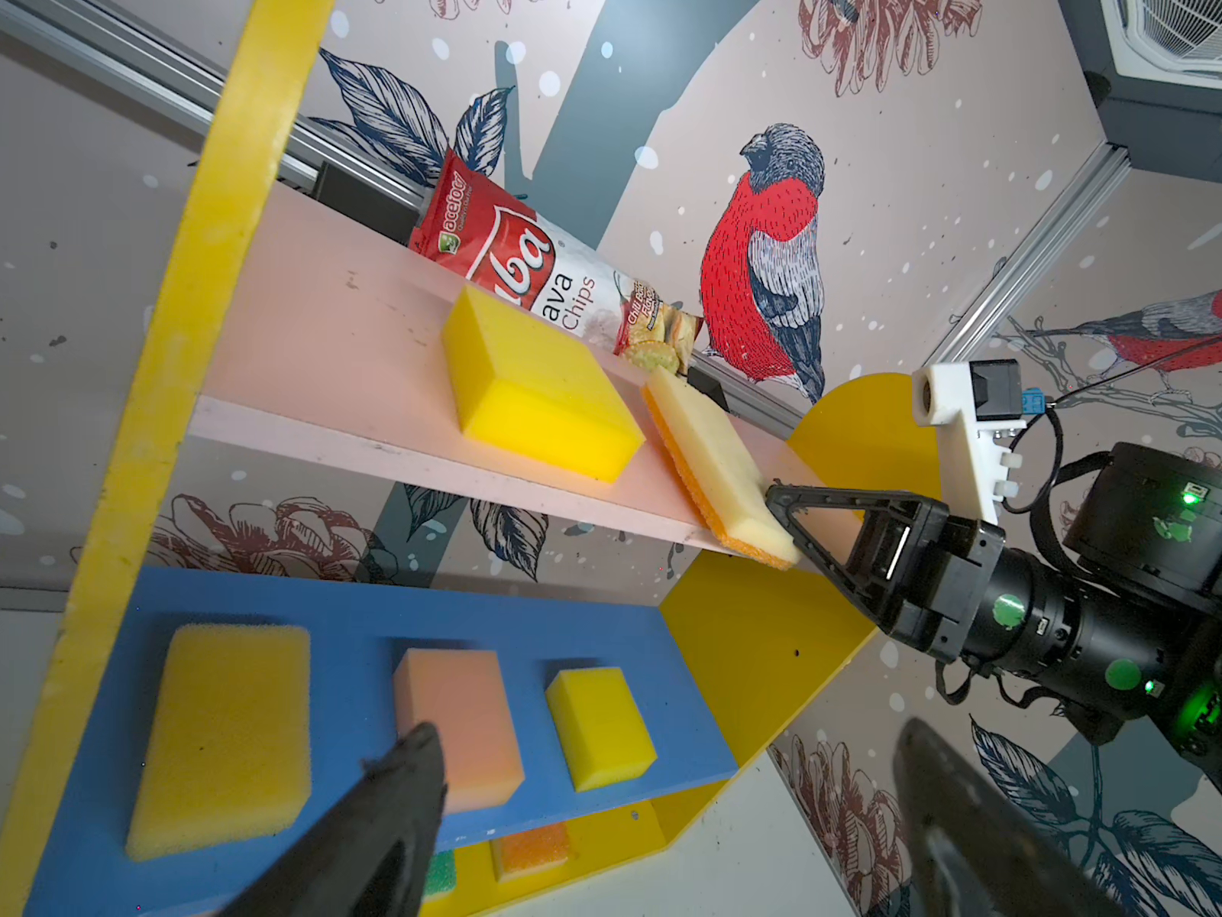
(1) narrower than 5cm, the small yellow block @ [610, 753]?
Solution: no
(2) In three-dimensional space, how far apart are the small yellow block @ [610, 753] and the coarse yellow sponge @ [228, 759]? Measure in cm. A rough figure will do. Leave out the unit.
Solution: 25
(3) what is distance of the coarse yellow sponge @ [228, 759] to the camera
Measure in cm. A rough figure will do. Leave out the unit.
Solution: 27
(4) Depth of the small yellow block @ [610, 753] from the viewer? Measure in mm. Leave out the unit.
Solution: 417
